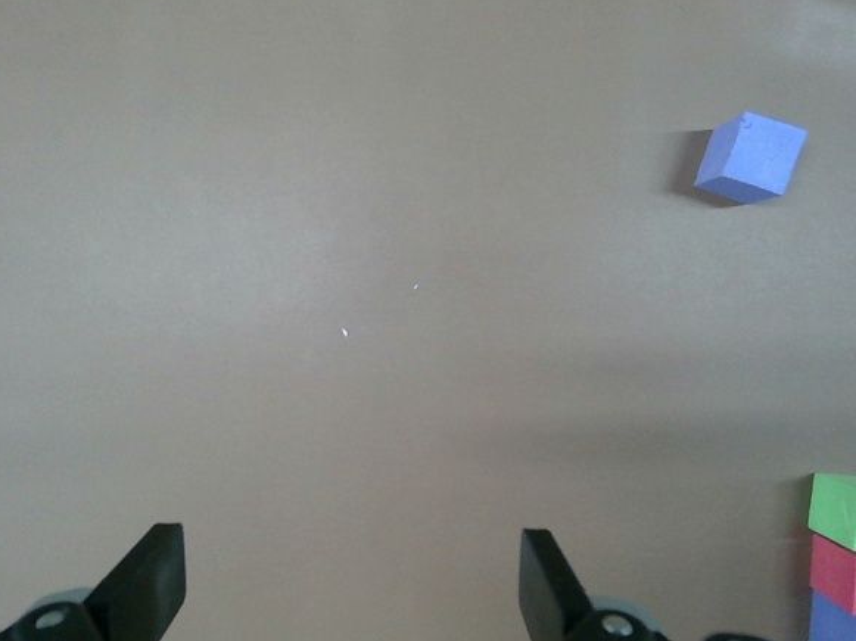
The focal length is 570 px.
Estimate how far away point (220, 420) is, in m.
0.626
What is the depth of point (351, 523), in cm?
62.8
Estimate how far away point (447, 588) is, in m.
0.628
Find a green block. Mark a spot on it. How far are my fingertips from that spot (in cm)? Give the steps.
Where the fingertips would meet: pixel (353, 558), depth ≈ 16.4 cm
Green block: pixel (834, 504), depth ≈ 57.0 cm
Forward = object depth - fingertip depth = 57.0 - 16.4 = 40.6 cm
Right of the fingertips ≈ 45.9 cm
Down from the fingertips ≈ 10.1 cm
Distance = sqrt(forward^2 + right^2 + down^2) = sqrt(40.6^2 + 45.9^2 + 10.1^2) = 62.1 cm
